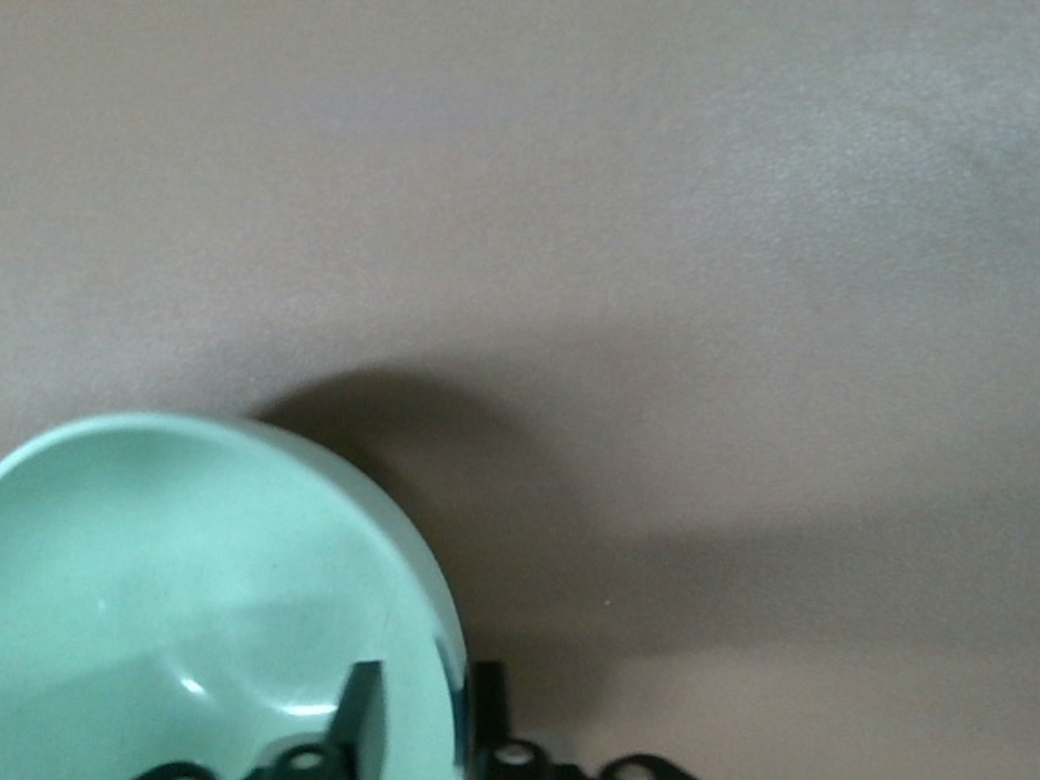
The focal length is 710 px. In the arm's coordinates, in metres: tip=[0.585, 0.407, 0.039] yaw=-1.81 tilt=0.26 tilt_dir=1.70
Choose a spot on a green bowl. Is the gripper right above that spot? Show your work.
Green bowl: pixel (164, 587)
Spot straight below the gripper: (444, 666)
Offset right in the image ≈ -0.084 m
Offset up in the image ≈ 0.011 m
Image right, in the arm's axes = (cos(yaw), sin(yaw)) = (cos(-1.81), sin(-1.81)) = (-0.237, -0.972)
Image up, in the arm's axes = (-sin(yaw), cos(yaw)) = (0.972, -0.237)
Move = offset right × image right + offset up × image up = -0.084 × (-0.237, -0.972) + 0.011 × (0.972, -0.237) = (0.031, 0.079) m
Goal = tip + move = (0.585, 0.407) + (0.031, 0.079) = (0.616, 0.486) m
Length of the move = √(0.031² + 0.079²) = 0.085 m
Lined up (within 0.02 m)? 0.085 ≥ 0.02, so no
